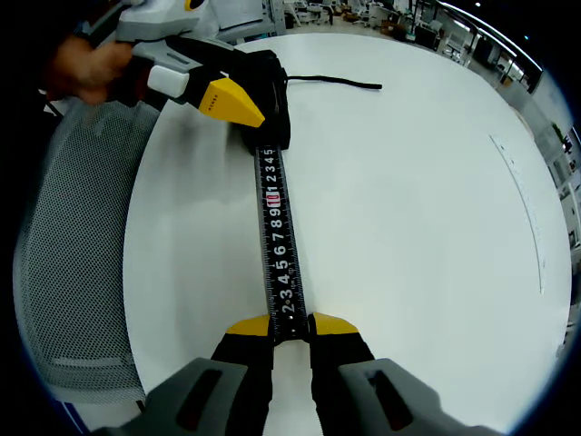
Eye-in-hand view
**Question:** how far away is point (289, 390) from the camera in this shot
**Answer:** 10.5 centimetres

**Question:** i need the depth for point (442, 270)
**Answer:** 12.5 centimetres

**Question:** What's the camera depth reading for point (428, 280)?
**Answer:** 12.4 centimetres

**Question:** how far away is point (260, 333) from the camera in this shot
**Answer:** 8.4 centimetres

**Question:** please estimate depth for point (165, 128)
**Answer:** 21.1 centimetres

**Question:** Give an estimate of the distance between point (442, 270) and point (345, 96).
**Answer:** 22.3 centimetres

